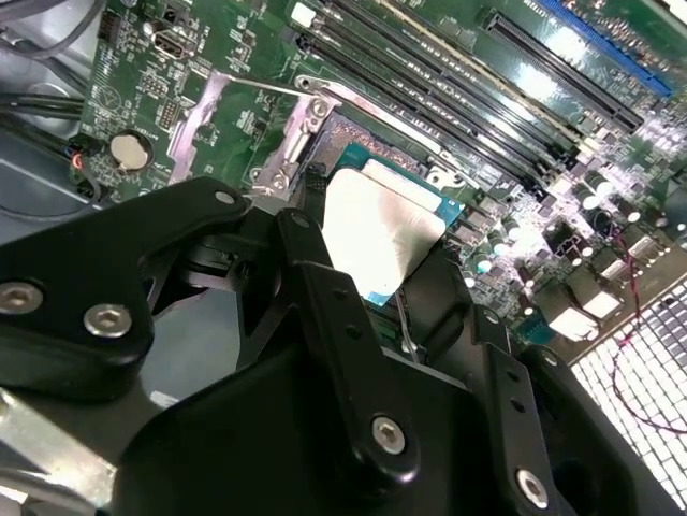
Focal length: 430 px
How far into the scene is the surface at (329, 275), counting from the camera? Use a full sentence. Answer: The range from the camera to the surface at (329, 275) is 8.9 cm.
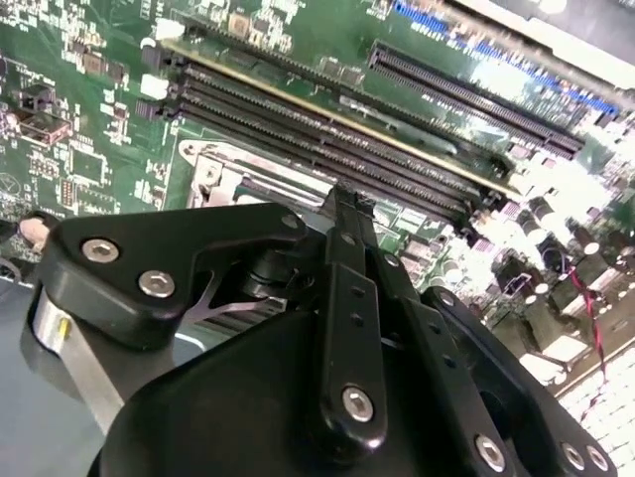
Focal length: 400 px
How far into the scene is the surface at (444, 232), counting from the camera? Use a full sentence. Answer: The range from the camera to the surface at (444, 232) is 18.9 cm.
